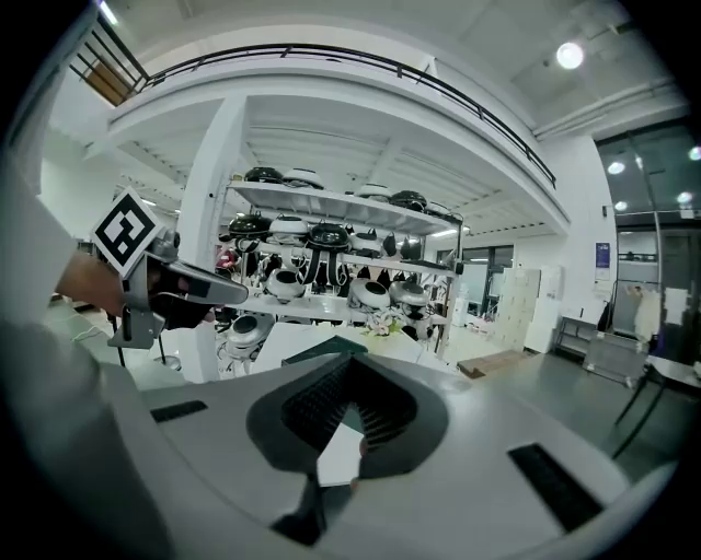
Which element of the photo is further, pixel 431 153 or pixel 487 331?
pixel 487 331

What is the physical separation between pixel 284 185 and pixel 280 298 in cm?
80.4

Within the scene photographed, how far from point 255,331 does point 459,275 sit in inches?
69.08

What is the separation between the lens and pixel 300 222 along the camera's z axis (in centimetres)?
115.6

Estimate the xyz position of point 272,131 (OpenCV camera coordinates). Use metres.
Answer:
(-1.023, -1.770, 1.588)

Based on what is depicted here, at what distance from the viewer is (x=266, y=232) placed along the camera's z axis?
1.20 metres

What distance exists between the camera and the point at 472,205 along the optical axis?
2621 millimetres

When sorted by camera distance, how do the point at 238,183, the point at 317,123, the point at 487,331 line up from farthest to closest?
the point at 487,331 → the point at 317,123 → the point at 238,183

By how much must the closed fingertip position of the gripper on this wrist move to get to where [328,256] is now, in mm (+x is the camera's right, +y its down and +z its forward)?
(-162, -158, 980)

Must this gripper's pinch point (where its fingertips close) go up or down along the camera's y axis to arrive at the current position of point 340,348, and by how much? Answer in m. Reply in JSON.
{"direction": "down", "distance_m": 0.199}

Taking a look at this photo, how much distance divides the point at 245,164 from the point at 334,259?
259.7cm

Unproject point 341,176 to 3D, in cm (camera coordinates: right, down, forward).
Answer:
(-21.7, -167.4, 266.4)

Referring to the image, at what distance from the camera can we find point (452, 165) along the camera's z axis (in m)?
1.83

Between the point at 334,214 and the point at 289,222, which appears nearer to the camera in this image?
the point at 289,222

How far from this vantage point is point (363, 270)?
1.79m

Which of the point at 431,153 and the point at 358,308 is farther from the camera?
the point at 431,153

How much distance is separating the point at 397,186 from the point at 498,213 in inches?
89.97

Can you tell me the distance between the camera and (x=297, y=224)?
3.672 feet

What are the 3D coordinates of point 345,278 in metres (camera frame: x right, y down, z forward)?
(-0.056, 0.042, 1.146)

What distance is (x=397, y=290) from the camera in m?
1.39

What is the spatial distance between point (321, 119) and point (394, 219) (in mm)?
1421

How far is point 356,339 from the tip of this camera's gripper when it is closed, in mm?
699

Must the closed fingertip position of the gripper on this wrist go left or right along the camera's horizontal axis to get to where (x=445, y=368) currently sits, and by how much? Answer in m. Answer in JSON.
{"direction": "right", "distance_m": 0.377}

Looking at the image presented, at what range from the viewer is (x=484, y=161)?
4.135 ft

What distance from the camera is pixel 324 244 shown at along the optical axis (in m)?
1.07

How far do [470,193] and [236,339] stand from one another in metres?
3.67

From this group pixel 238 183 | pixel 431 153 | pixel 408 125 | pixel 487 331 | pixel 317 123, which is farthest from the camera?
pixel 487 331
